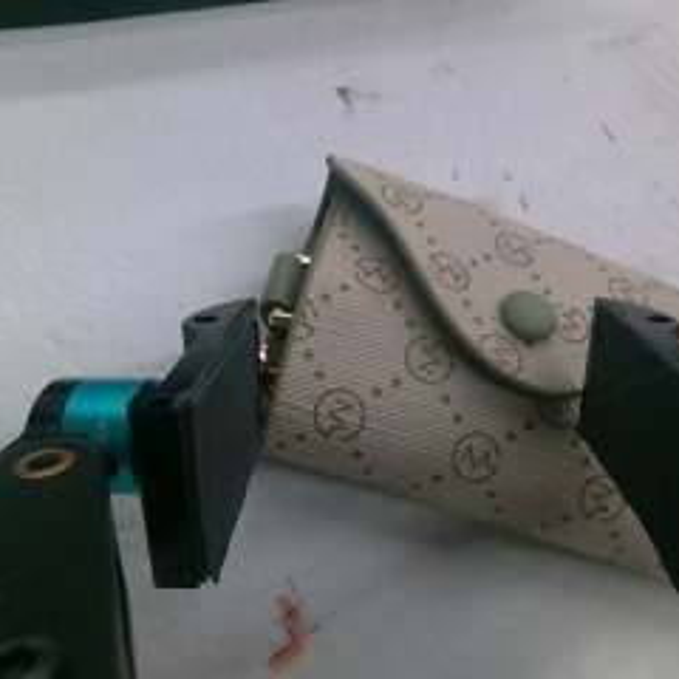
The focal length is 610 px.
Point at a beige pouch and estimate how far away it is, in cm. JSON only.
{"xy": [422, 405], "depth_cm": 11.6}
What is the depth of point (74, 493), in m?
0.061
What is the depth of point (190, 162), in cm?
14.5
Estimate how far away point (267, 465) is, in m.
0.115
